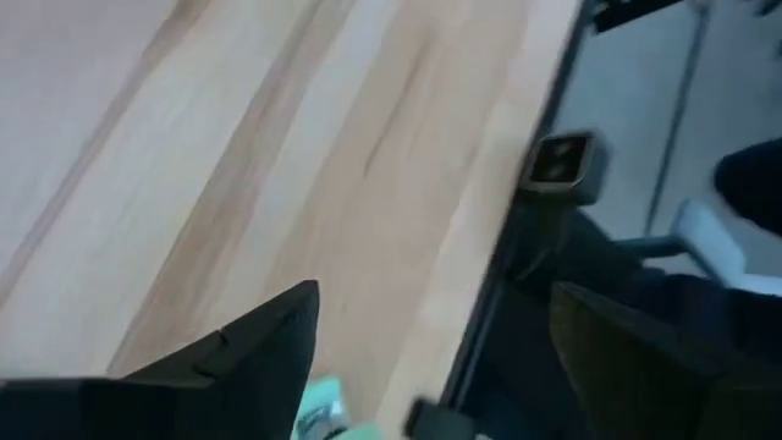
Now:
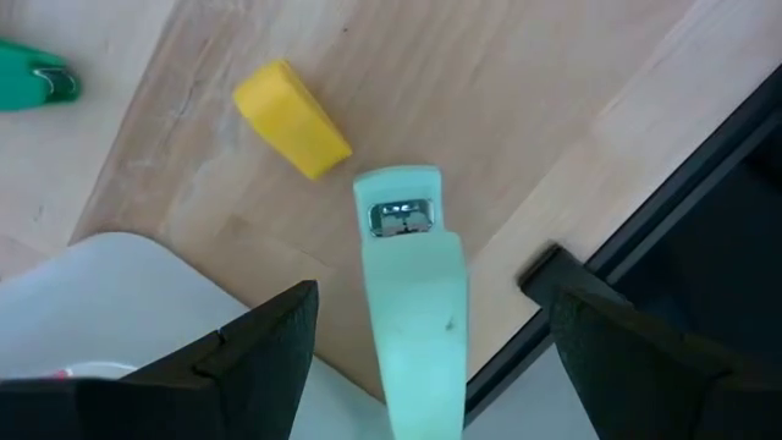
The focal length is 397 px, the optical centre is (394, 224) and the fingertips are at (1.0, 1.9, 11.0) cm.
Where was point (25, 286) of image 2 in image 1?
out of view
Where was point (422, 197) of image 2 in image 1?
[325, 404]
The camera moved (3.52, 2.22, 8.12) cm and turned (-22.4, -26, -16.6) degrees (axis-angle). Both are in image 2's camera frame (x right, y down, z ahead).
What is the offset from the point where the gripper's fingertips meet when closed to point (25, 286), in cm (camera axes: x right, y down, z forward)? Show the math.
Match in image 1: out of view, so can't triangulate
Estimated depth ≈ 13.0 cm
Right of the camera = (x - centre x) × depth / focal length = (25 - 394) × 13.0 / 397 = -12.1 cm
Down from the camera = (y - centre y) × depth / focal length = (286 - 224) × 13.0 / 397 = 2.0 cm
Offset = (right, down, depth) - fingertips = (-12.1, 2.0, 13.0) - (1.0, 1.9, 11.0) = (-13.1, 0.1, 2.0) cm
Would the fingertips close on that exact spot? no
